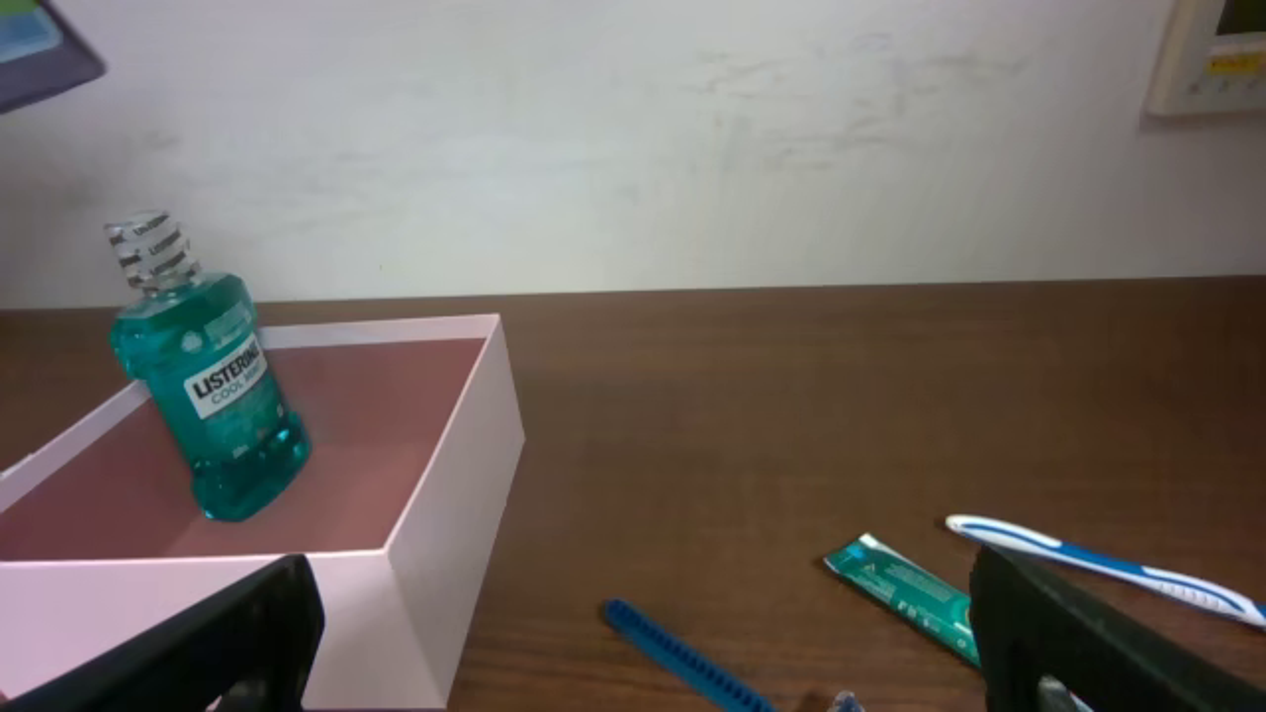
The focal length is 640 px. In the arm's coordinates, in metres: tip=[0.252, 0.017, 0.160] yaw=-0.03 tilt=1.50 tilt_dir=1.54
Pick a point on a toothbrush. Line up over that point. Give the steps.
Toothbrush: at (1197, 592)
Where the gripper would land: below the picture
Error right in the picture ≈ 0.234 m
Error up in the picture ≈ 0.128 m
Picture right, in the arm's axes = (cos(yaw), sin(yaw)) = (cos(-0.03), sin(-0.03)) = (1.000, -0.030)
Picture up, in the arm's axes = (-sin(yaw), cos(yaw)) = (0.030, 1.000)
Move = error right * picture right + error up * picture up = 0.234 * (1.000, -0.030) + 0.128 * (0.030, 1.000) = (0.238, 0.121) m
Goal = tip + move = (0.252, 0.017) + (0.238, 0.121) = (0.490, 0.138) m
Length of the move = sqrt(0.238^2 + 0.121^2) = 0.267 m
Lined up to begin with (within 0.02 m)? 0.267 >= 0.02, so no
